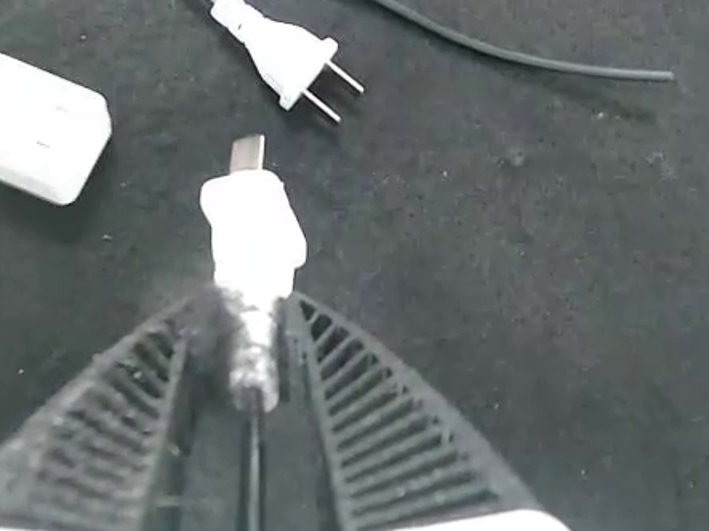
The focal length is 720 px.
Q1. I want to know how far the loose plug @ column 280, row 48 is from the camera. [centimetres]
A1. 21.5

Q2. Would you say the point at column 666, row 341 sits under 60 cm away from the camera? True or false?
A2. true

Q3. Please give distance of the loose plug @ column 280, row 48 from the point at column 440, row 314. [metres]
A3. 0.094

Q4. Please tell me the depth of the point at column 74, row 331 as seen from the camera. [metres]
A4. 0.201

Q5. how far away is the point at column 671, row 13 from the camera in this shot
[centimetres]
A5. 25.9

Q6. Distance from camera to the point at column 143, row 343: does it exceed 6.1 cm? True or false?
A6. true

